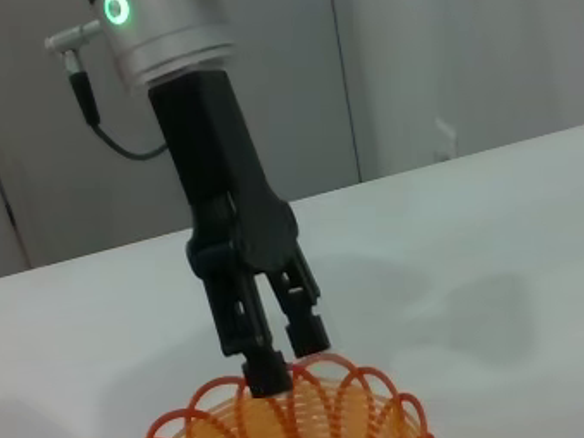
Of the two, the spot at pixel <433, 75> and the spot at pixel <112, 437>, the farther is the spot at pixel <433, 75>.
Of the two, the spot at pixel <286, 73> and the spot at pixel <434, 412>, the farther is the spot at pixel <286, 73>.
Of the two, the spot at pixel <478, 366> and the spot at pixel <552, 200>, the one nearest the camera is the spot at pixel <478, 366>.
